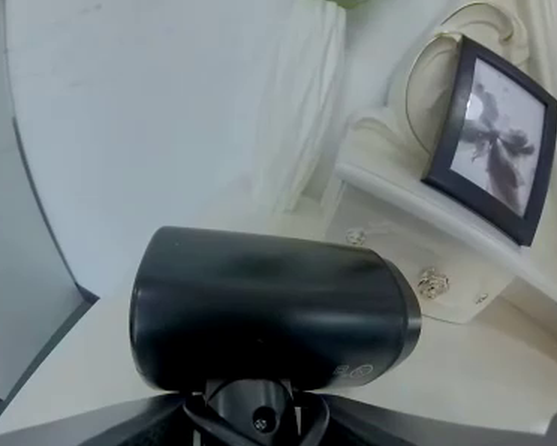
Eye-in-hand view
Operator: Where in the image do you see the hair dryer, and how far from the camera (in centimetres)?
Robot: (x=273, y=307), 8.2 centimetres
